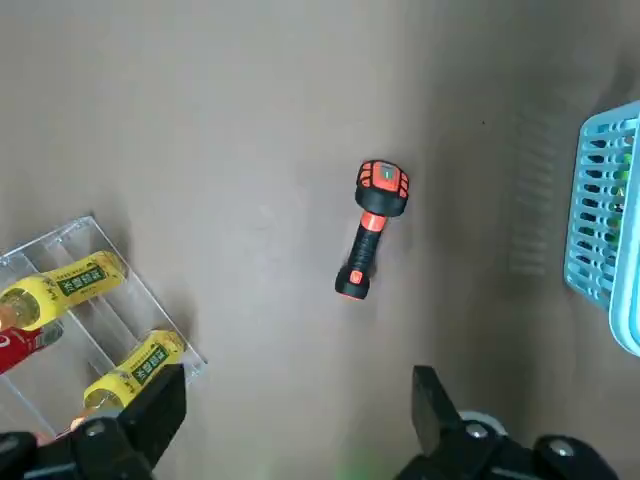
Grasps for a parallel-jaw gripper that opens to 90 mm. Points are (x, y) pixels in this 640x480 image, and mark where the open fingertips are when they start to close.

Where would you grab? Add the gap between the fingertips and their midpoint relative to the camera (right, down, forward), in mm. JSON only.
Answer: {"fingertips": [[350, 225], [387, 233]], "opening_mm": 54, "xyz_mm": [68, -23, 558]}

